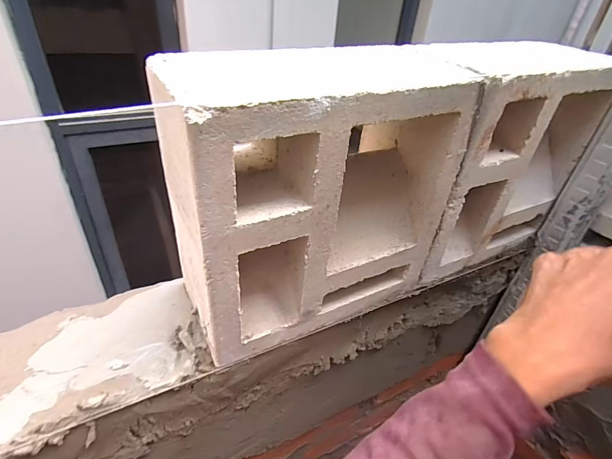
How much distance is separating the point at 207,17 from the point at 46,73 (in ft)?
1.889

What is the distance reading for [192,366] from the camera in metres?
0.275

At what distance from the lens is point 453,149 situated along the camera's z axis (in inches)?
10.41

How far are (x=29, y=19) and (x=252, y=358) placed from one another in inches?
55.31

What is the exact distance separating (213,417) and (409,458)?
164mm

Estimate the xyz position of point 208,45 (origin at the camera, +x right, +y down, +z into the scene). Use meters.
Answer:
(-0.347, -0.654, 1.293)

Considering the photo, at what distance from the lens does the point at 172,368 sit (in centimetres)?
27.3

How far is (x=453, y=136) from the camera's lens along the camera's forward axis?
0.257 meters

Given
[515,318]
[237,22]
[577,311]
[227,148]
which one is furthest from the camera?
[237,22]

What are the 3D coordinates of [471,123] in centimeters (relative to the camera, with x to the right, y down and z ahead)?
(11.6, -7.4, 25.6)

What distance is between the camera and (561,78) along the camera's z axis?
27.8 centimetres

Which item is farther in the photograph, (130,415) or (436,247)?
(436,247)

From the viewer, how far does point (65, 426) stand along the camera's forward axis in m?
0.232

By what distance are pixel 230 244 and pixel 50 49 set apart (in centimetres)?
245.9

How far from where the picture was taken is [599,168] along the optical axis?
1.166ft

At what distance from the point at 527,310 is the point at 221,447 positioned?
0.976 feet

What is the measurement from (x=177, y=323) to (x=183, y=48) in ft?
4.163

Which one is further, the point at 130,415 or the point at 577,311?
the point at 130,415

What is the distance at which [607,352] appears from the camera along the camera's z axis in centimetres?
20.8

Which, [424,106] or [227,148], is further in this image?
[424,106]

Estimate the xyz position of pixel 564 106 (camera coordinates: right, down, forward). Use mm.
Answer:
(259, -123, 369)

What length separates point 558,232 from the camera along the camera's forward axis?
1.318ft

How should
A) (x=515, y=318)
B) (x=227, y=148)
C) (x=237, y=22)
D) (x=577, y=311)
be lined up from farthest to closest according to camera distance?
(x=237, y=22) > (x=515, y=318) > (x=577, y=311) > (x=227, y=148)
